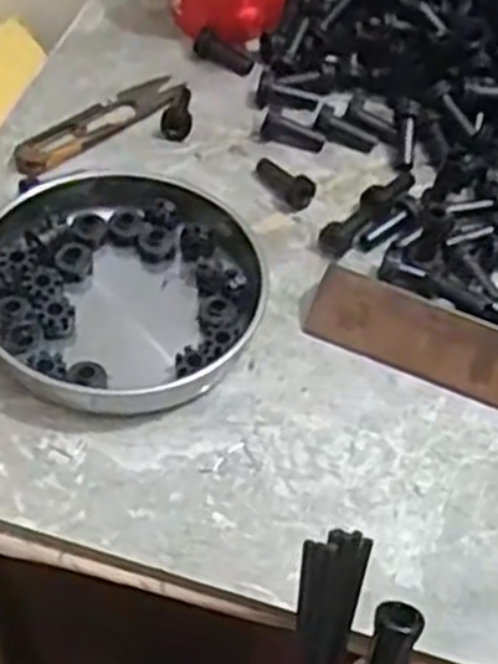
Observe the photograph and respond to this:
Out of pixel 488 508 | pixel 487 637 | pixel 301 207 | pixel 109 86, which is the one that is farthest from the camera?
pixel 109 86

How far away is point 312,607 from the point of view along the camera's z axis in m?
0.23

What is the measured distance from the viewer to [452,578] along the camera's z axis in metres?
0.39

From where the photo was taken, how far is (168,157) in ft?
1.81

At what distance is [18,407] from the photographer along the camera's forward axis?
43.2cm

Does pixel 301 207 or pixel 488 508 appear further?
pixel 301 207

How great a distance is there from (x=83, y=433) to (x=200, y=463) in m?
0.06

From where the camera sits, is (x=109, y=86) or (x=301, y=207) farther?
(x=109, y=86)

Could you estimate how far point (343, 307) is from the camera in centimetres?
46.8

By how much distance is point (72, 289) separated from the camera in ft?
1.56

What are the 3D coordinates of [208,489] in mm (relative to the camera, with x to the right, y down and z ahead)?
(-19, 72, 413)

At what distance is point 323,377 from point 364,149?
180mm

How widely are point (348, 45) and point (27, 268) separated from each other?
272mm

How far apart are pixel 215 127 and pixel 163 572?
292 mm

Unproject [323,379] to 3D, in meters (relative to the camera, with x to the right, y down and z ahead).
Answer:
(0.037, 0.024, 0.456)

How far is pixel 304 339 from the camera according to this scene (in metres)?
0.47

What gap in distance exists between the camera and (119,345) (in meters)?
0.46

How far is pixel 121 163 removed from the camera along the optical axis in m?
0.54

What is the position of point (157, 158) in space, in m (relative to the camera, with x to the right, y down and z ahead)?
(-0.053, -0.100, 0.551)

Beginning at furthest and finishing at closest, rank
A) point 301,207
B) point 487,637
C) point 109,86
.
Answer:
point 109,86
point 301,207
point 487,637

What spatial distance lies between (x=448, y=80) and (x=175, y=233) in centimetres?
20.2

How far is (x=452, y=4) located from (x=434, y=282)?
24.7cm

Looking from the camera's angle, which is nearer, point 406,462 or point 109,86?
point 406,462
